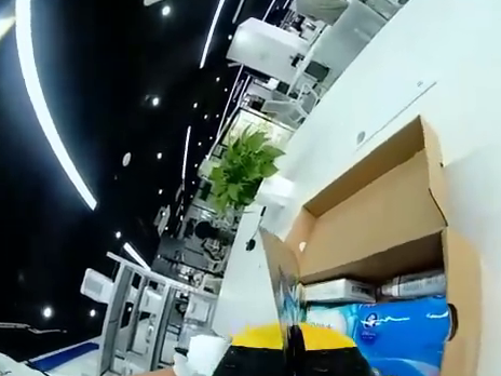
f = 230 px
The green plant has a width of 0.18 m.
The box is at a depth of 0.25 m.
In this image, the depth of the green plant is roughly 0.82 m.
